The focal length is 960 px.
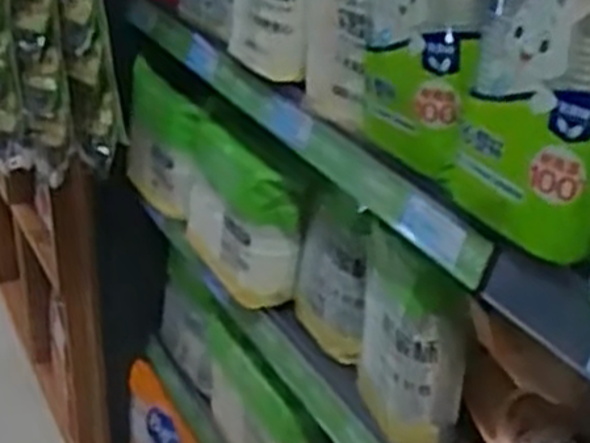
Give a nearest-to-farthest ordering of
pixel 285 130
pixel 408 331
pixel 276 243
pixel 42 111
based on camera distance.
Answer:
pixel 408 331, pixel 285 130, pixel 276 243, pixel 42 111

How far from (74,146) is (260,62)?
0.434m

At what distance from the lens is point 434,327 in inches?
34.94

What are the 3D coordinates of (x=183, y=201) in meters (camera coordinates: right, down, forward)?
(-0.153, -0.027, 1.333)

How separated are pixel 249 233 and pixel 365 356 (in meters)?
0.216

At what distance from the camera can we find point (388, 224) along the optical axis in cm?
87.5

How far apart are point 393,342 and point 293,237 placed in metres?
0.241

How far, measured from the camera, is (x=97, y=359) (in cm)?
172.0

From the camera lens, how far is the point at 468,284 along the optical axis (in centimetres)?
76.5

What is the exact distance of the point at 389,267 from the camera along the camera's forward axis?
3.082 feet

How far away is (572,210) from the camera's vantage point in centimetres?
64.9

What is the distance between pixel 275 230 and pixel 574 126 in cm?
53.3

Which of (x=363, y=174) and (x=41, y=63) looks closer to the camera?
(x=363, y=174)

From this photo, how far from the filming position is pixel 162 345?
5.252ft

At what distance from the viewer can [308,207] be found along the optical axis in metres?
1.082

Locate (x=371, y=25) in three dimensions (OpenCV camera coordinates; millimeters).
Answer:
(67, -171, 838)

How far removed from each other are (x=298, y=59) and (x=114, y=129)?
0.466 metres

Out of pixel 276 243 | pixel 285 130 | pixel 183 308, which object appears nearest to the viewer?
pixel 285 130

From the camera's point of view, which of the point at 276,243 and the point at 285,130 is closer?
the point at 285,130

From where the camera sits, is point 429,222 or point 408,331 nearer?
point 429,222

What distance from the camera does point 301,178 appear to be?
1080mm

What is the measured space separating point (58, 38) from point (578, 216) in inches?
34.19

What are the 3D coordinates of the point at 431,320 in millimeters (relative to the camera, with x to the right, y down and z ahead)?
(127, 92, 888)
